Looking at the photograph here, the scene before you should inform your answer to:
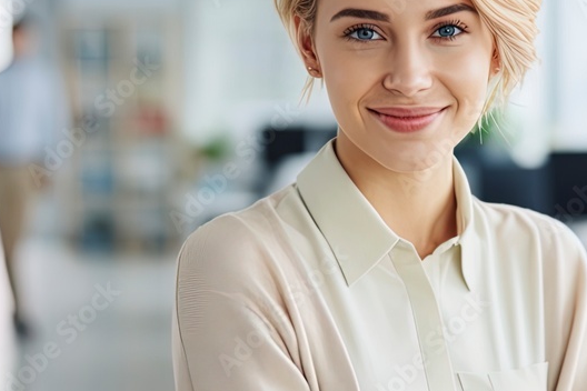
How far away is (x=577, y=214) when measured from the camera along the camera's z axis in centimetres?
462

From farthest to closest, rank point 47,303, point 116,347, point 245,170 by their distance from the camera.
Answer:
1. point 245,170
2. point 47,303
3. point 116,347

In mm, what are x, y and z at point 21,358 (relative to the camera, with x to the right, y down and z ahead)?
(-1633, 978, 6214)

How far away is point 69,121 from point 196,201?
6.11 ft

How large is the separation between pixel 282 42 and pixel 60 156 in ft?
8.85

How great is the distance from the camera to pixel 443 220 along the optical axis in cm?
129

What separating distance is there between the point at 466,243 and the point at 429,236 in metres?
0.05

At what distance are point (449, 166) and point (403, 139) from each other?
5.3 inches

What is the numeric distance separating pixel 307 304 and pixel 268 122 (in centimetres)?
985

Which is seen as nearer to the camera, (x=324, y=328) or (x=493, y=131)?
(x=324, y=328)

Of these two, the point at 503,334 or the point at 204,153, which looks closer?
the point at 503,334

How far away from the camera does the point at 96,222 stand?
11.0 m

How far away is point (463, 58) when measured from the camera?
115 centimetres

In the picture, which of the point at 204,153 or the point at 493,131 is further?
the point at 204,153

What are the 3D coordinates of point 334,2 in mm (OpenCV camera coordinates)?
(46, -220, 1151)

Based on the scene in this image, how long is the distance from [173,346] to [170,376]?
15.0ft

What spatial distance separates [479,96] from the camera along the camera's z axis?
1.18 meters

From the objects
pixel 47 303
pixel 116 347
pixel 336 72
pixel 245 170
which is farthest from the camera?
pixel 245 170

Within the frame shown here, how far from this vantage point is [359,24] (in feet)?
3.75

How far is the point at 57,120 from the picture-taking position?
10.7m

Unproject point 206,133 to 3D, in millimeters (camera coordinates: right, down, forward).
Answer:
(-941, -669, 11004)

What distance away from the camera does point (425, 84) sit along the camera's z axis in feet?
3.69

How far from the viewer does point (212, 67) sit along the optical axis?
11.0 meters
